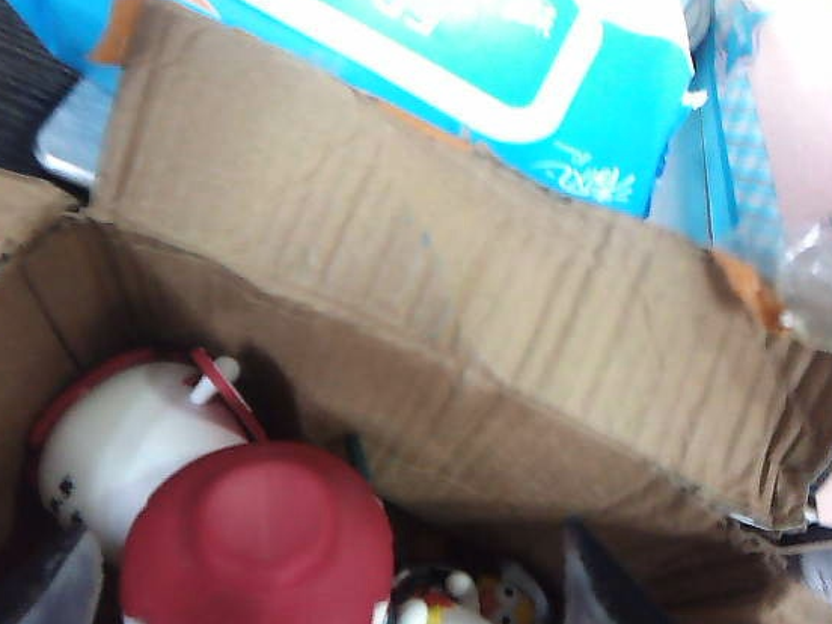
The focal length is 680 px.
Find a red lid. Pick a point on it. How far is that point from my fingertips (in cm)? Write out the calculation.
Where the fingertips would meet: pixel (334, 530), depth ≈ 9.6 cm
Red lid: pixel (267, 535), depth ≈ 16.2 cm
Forward = object depth − fingertip depth = 16.2 − 9.6 = 6.6 cm
Right of the fingertips ≈ -2.2 cm
Down from the fingertips ≈ 2.7 cm
Straight-line distance = √(forward² + right² + down²) = √(6.6² + (-2.2)² + 2.7²) = 7.5 cm
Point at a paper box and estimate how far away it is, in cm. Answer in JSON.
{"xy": [535, 359], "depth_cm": 17.4}
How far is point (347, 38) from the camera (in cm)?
18.9
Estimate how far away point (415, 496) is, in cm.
24.1
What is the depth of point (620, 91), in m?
0.207
